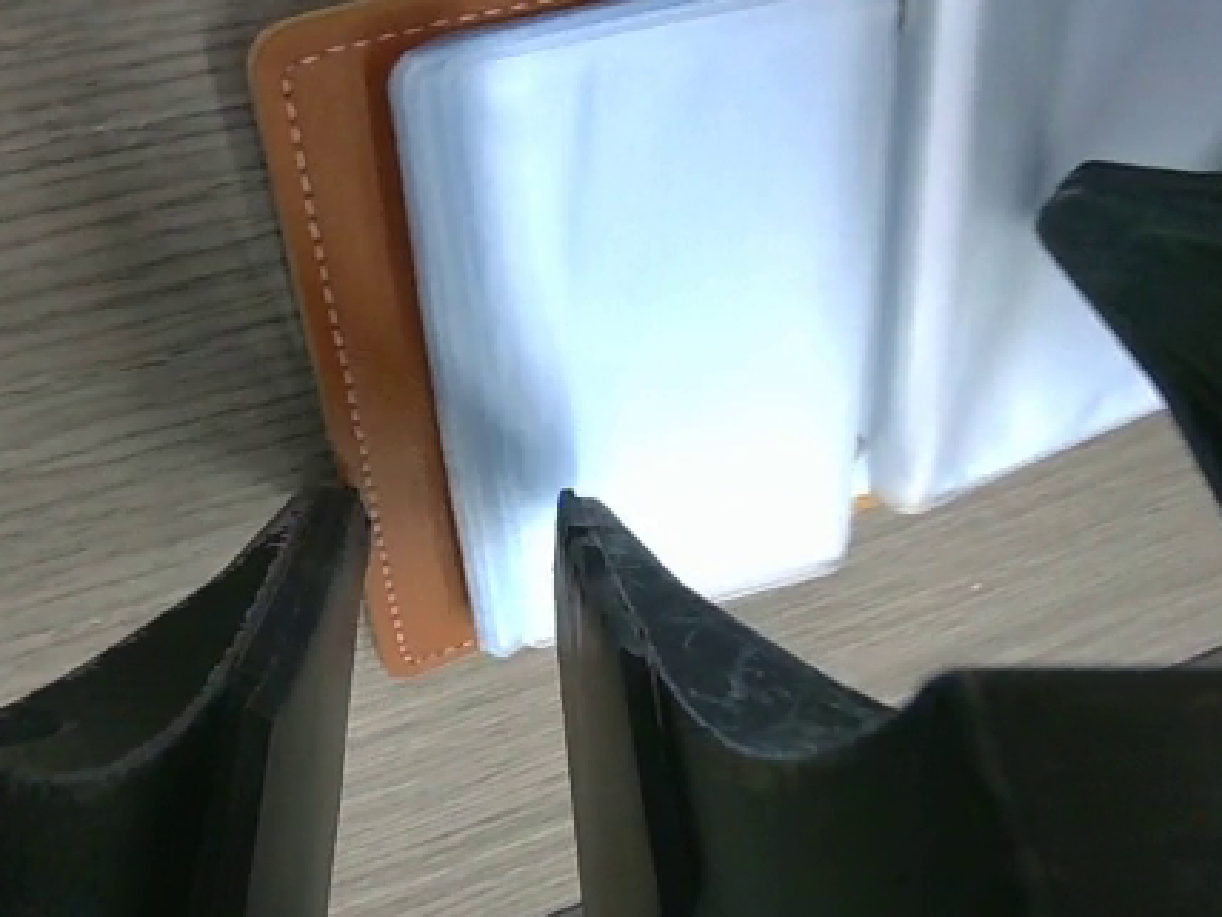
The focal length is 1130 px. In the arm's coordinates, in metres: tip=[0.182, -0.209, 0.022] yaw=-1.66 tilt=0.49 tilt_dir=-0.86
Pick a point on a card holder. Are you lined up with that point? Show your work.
Card holder: at (324, 64)
Where the gripper would land: (445, 503)
Error right in the image ≈ -0.012 m
Error up in the image ≈ 0.060 m
Image right, in the arm's axes = (cos(yaw), sin(yaw)) = (cos(-1.66), sin(-1.66)) = (-0.089, -0.996)
Image up, in the arm's axes = (-sin(yaw), cos(yaw)) = (0.996, -0.089)
Move = error right × image right + error up × image up = -0.012 × (-0.089, -0.996) + 0.060 × (0.996, -0.089) = (0.061, 0.007) m
Goal = tip + move = (0.182, -0.209) + (0.061, 0.007) = (0.243, -0.202) m
Distance to move = √(0.061² + 0.007²) = 0.061 m
Lined up (within 0.02 m)? 0.061 ≥ 0.02, so no
